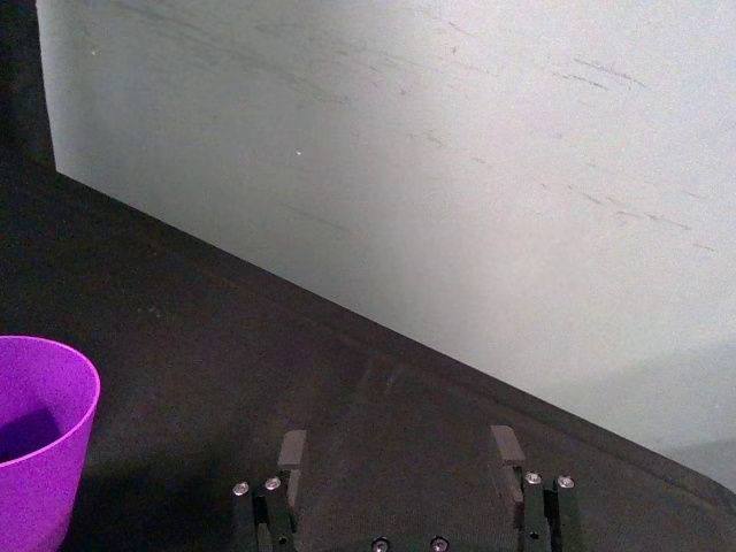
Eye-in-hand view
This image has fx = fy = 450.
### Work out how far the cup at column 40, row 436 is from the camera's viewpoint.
7.8 in.

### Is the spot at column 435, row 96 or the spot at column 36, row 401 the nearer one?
The spot at column 36, row 401.

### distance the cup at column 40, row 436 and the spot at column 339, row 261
22.3 in.

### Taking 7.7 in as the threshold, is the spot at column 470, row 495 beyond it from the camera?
Yep.

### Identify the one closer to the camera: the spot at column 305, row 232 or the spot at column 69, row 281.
The spot at column 69, row 281.

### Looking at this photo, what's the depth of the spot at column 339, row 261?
29.5 in.

